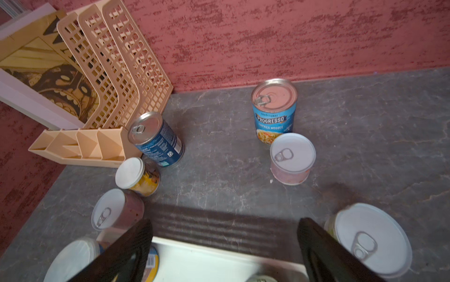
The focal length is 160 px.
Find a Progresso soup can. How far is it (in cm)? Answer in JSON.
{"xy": [274, 95], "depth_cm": 30.4}
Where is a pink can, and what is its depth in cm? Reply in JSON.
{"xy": [293, 151], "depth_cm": 28.6}
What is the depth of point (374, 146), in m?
0.310
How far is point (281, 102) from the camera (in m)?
0.291
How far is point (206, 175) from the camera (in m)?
0.374
